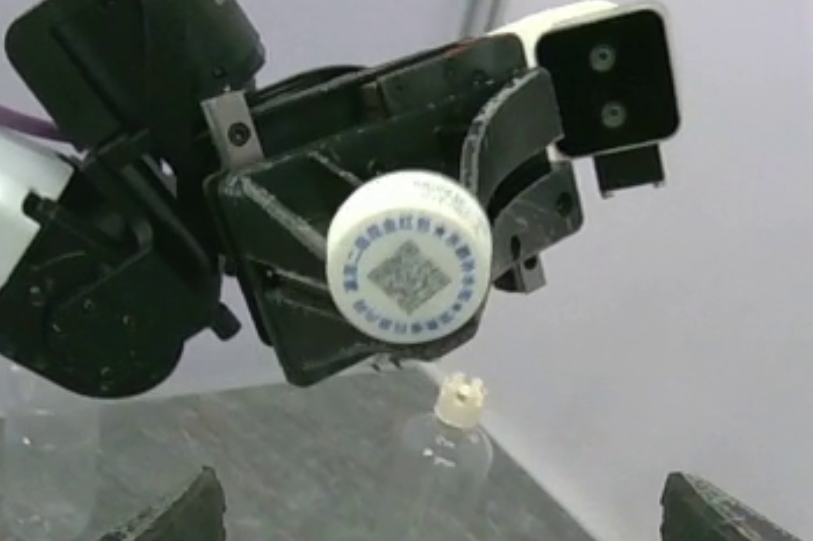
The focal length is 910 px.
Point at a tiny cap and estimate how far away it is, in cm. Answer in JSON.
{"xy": [409, 235], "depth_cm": 16.0}
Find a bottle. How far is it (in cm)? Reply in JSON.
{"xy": [49, 474], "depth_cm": 63.1}
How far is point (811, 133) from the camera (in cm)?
66.9
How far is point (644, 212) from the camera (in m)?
0.80
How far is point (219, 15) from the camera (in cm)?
28.7
